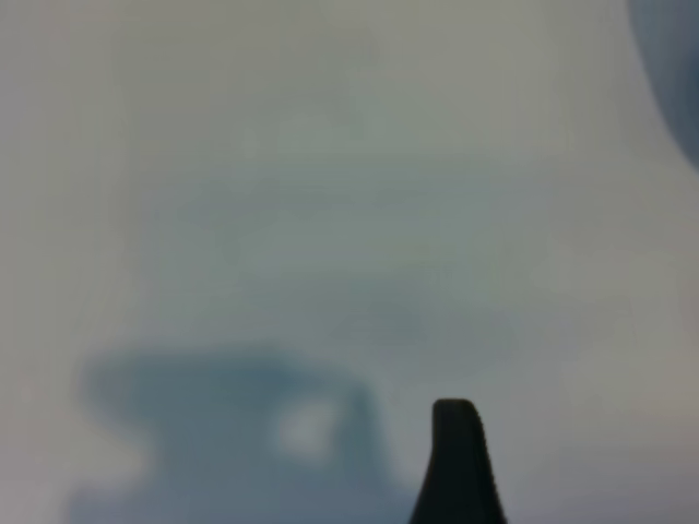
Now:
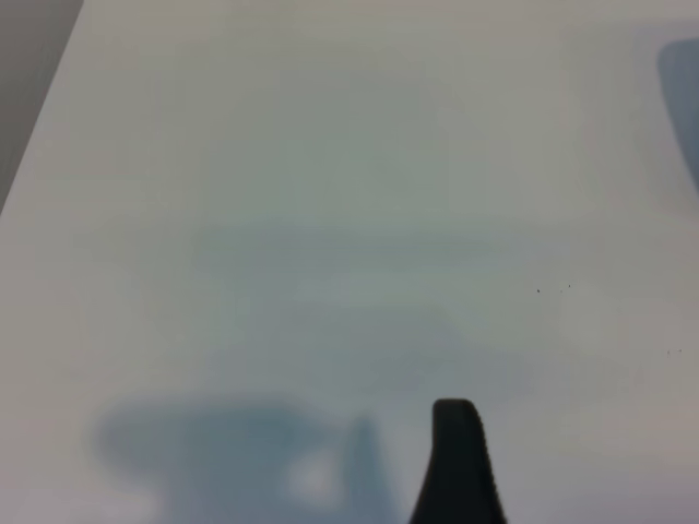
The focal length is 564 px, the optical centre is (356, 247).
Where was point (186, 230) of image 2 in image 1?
[142, 205]
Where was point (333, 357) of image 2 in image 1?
[308, 332]
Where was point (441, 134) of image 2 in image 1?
[410, 83]
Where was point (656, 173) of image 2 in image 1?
[637, 113]
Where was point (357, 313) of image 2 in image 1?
[331, 284]
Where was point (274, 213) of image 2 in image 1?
[236, 181]
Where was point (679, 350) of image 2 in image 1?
[663, 301]
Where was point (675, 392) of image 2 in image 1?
[659, 344]
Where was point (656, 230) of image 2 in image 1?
[638, 176]
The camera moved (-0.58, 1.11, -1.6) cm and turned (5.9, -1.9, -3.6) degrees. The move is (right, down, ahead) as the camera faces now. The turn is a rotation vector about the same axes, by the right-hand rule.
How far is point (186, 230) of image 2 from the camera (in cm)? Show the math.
Same point in image 1: (142, 205)
Lens distortion: small
Corrected for the turn = (142, 205) rotated by (-5.9, 1.9, 3.6) degrees = (165, 251)
Shift in x = 165 - 186 = -21 px
Pixels from centre = 165 - 356 = -191 px
Depth = (focal length * move right - pixels from centre * move ahead) / shift = (564 * (-0.58) - (-191) * (-1.6)) / (-21) = (-327.12 - 305.6) / (-21) = -632.72 / (-21) = 30.1 cm
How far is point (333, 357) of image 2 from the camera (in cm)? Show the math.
Same point in image 1: (308, 332)
Lens distortion: small
Corrected for the turn = (308, 332) rotated by (-5.9, 1.9, 3.6) degrees = (319, 390)
Shift in y = 390 - 357 = 33 px
Pixels from centre = 390 - 247 = 143 px
Depth = (focal length * move down - pixels from centre * move ahead) / shift = (564 * 1.11 - 143 * (-1.6)) / 33 = (626.04 - (-228.8)) / 33 = 854.84 / 33 = 25.9 cm
